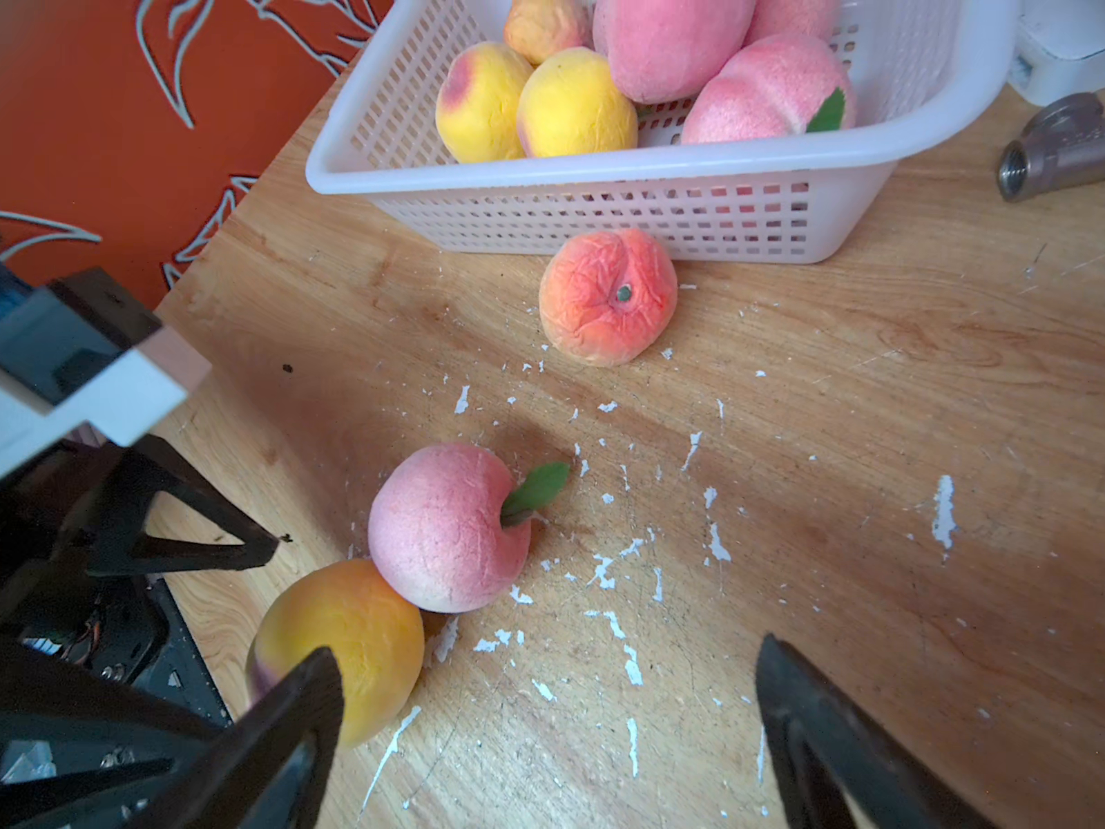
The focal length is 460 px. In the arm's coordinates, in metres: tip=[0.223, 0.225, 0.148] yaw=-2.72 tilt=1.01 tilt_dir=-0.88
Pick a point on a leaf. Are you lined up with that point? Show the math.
Leaf: at (543, 485)
Where the gripper would land if lowered straight down: (668, 672)
Gap right in the image: about -0.048 m
Gap up in the image: about 0.076 m
Image right, in the arm's axes = (cos(yaw), sin(yaw)) = (cos(-2.72), sin(-2.72)) = (-0.912, -0.409)
Image up, in the arm's axes = (-sin(yaw), cos(yaw)) = (0.409, -0.912)
Move = gap right * image right + gap up * image up = -0.048 * (-0.912, -0.409) + 0.076 * (0.409, -0.912) = (0.075, -0.050) m
New position = tip + move = (0.223, 0.225) + (0.075, -0.050) = (0.298, 0.175) m
Length of the move = sqrt(0.075^2 + (-0.050)^2) = 0.090 m
Lined up (within 0.02 m)? 0.090 >= 0.02, so no
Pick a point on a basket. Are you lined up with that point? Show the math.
Basket: at (769, 199)
Where the gripper would land if lowered straight down: (668, 672)
Gap right in the image: about 0.074 m
Gap up in the image: about 0.166 m
Image right, in the arm's axes = (cos(yaw), sin(yaw)) = (cos(-2.72), sin(-2.72)) = (-0.912, -0.409)
Image up, in the arm's axes = (-sin(yaw), cos(yaw)) = (0.409, -0.912)
Move = gap right * image right + gap up * image up = 0.074 * (-0.912, -0.409) + 0.166 * (0.409, -0.912) = (0.000, -0.182) m
New position = tip + move = (0.223, 0.225) + (0.000, -0.182) = (0.223, 0.043) m
Length of the move = sqrt(0.000^2 + (-0.182)^2) = 0.182 m
Lined up (within 0.02 m)? 0.182 >= 0.02, so no
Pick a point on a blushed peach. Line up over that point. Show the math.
Blushed peach: at (608, 283)
Where the gripper would land if lowered straight down: (668, 672)
Gap right in the image: about -0.001 m
Gap up in the image: about 0.153 m
Image right, in the arm's axes = (cos(yaw), sin(yaw)) = (cos(-2.72), sin(-2.72)) = (-0.912, -0.409)
Image up, in the arm's axes = (-sin(yaw), cos(yaw)) = (0.409, -0.912)
Move = gap right * image right + gap up * image up = -0.001 * (-0.912, -0.409) + 0.153 * (0.409, -0.912) = (0.063, -0.139) m
New position = tip + move = (0.223, 0.225) + (0.063, -0.139) = (0.286, 0.086) m
Length of the move = sqrt(0.063^2 + (-0.139)^2) = 0.153 m
Lined up already (within 0.02 m)? 0.153 >= 0.02, so no
